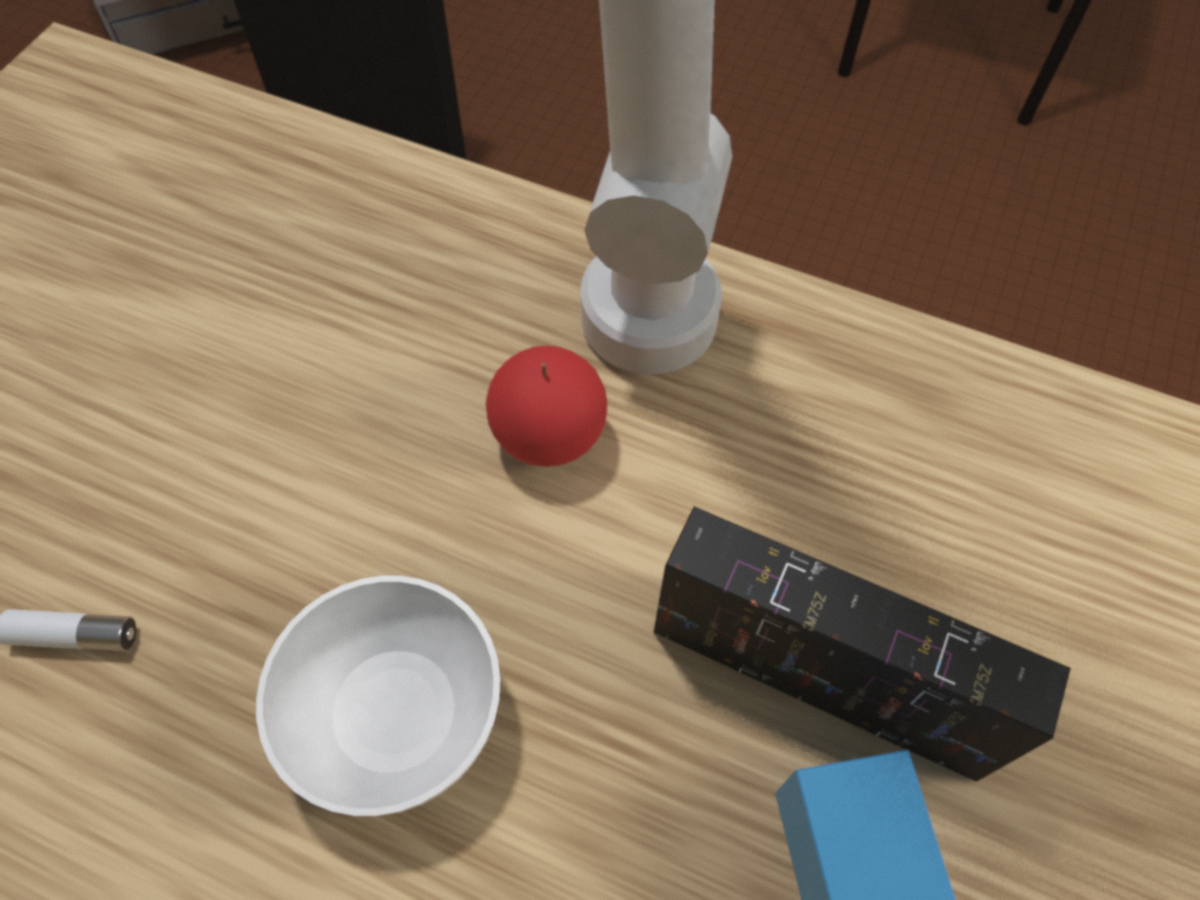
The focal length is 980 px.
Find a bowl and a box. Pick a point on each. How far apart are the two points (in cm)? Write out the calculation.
Bowl: at (378, 696), depth: about 50.7 cm
Box: at (857, 649), depth: about 42.8 cm
Offset across the image: about 23.0 cm
Depth offset = 50.7 - 42.8 = 7.9 cm
Straight-line distance = sqrt(offset across the image^2 + depth offset^2) = sqrt(23.0^2 + 7.9^2) = 24.3 cm
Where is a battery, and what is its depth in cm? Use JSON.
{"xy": [67, 630], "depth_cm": 50.8}
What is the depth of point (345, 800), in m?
0.461
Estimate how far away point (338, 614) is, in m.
0.502
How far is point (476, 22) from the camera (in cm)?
215.4
